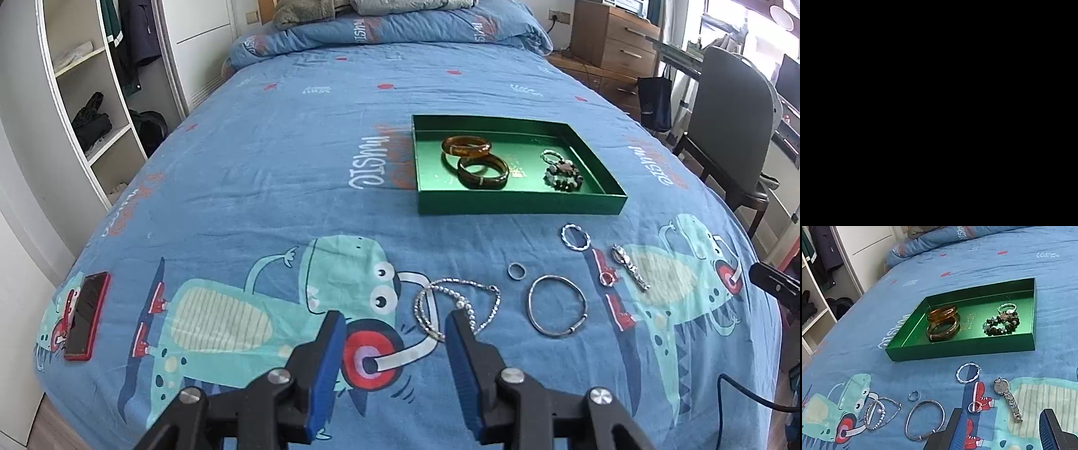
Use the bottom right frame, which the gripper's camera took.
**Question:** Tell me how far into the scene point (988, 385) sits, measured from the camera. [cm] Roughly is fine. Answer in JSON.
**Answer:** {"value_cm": 32}

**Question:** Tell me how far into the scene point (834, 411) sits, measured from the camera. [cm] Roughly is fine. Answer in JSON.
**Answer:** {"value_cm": 46}

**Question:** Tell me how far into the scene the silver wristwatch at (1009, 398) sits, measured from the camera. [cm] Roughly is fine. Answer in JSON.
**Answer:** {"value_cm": 28}

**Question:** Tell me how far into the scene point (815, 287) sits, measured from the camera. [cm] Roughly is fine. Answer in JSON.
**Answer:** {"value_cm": 142}

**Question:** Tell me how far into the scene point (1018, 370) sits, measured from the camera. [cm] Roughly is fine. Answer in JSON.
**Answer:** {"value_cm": 31}

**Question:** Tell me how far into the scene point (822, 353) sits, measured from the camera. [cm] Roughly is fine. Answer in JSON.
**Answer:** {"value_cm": 80}

